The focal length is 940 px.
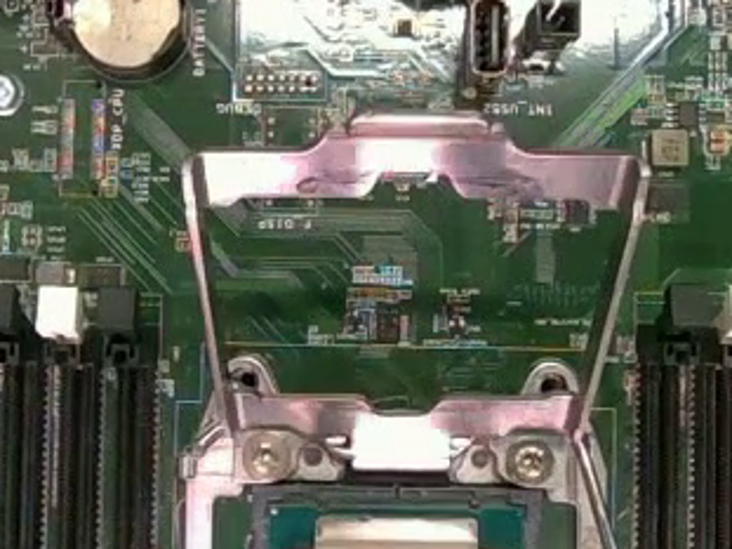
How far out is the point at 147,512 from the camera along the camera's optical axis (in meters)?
0.167

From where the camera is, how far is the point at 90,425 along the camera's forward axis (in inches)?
6.56

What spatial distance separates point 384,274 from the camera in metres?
0.172

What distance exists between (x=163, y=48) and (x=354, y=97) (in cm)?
3.6

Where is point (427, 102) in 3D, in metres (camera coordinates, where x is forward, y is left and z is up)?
(0.173, -0.011, 0.032)

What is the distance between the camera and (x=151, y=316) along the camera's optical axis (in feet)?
0.560

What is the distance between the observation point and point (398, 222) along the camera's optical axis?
0.172 metres

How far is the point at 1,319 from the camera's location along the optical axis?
15.3cm

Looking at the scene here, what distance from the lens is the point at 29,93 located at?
17.2cm

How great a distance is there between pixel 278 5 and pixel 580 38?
0.056 m

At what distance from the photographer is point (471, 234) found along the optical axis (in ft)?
0.566

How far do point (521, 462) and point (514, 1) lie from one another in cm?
8.5

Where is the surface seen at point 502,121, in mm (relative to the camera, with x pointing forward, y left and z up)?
(173, -25, 28)

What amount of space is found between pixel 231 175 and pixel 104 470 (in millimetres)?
70

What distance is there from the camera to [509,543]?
0.164 metres

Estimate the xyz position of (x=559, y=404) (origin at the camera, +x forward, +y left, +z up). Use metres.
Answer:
(0.169, -0.035, -0.023)

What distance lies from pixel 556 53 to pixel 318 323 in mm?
67
